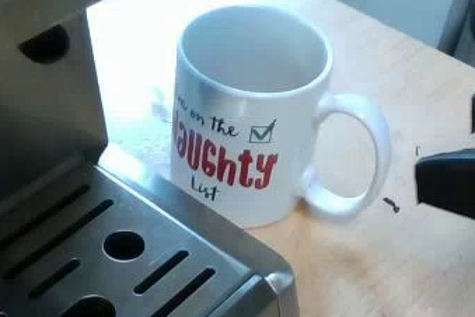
the mug @ x=245, y=114 grip opening (cm):
10.8
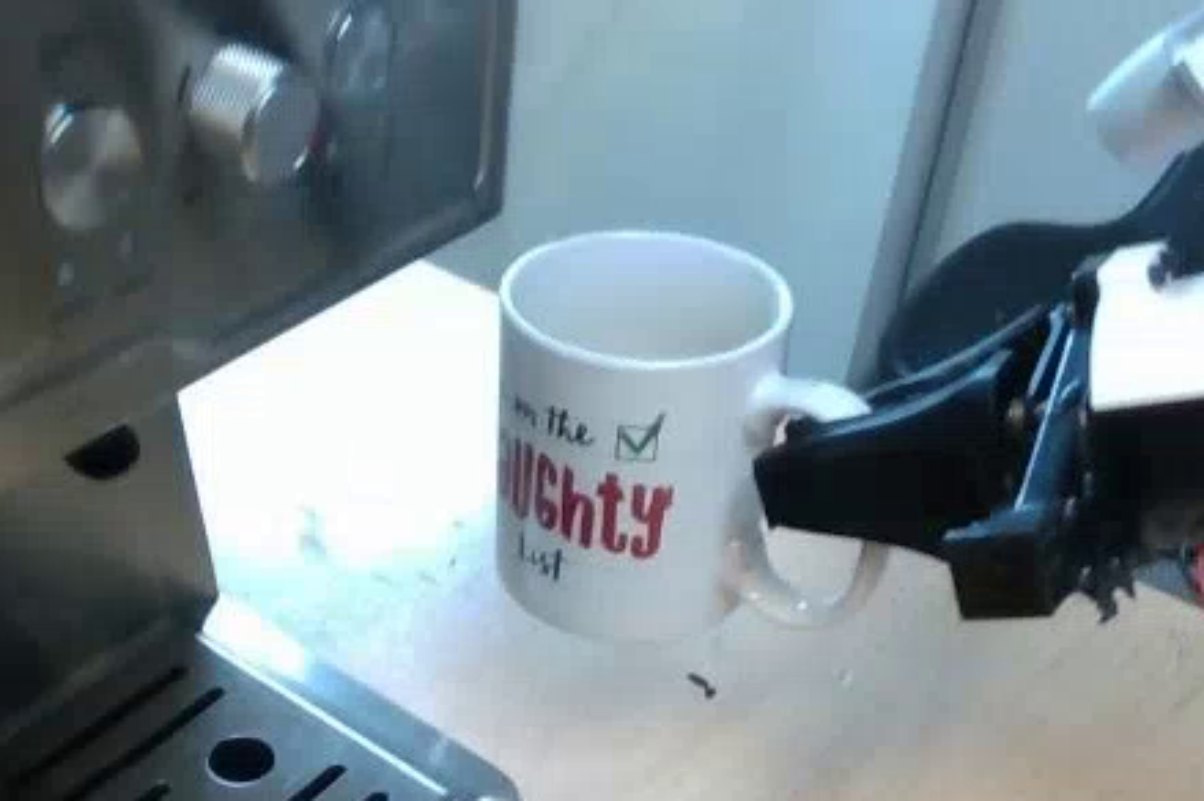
the knob @ x=250, y=105 grip opening (cm):
2.2
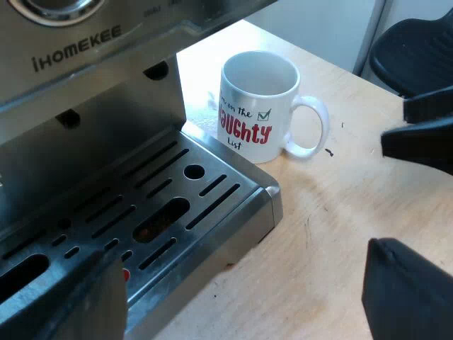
the white mug @ x=258, y=105 grip opening (cm):
11.0
